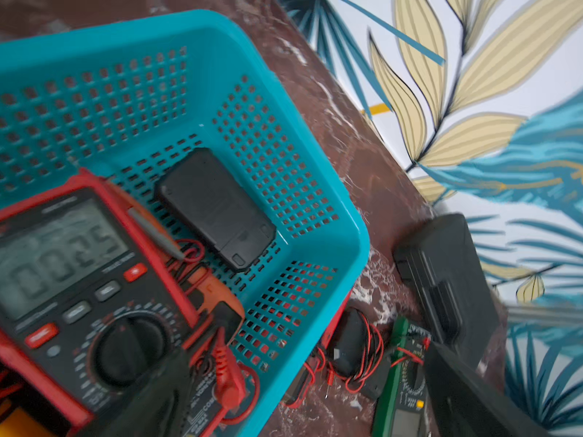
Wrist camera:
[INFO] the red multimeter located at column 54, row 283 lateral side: Left.
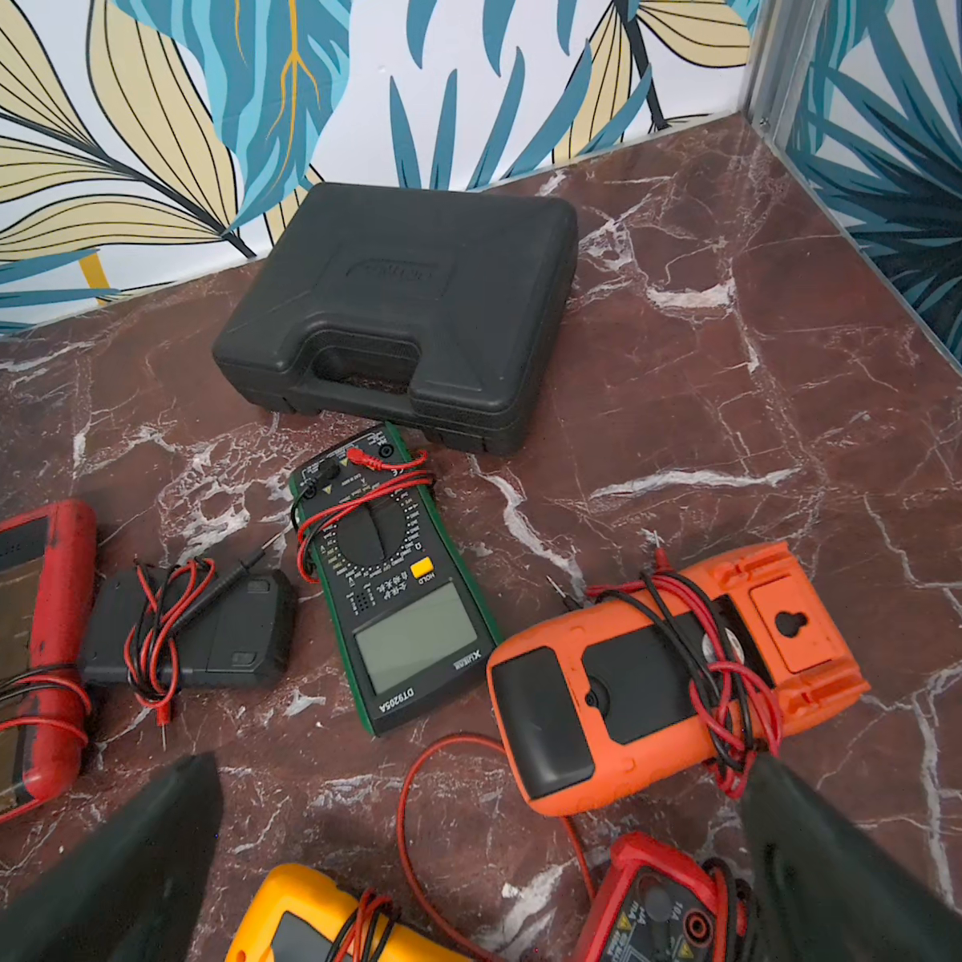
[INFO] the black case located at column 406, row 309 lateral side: Left.
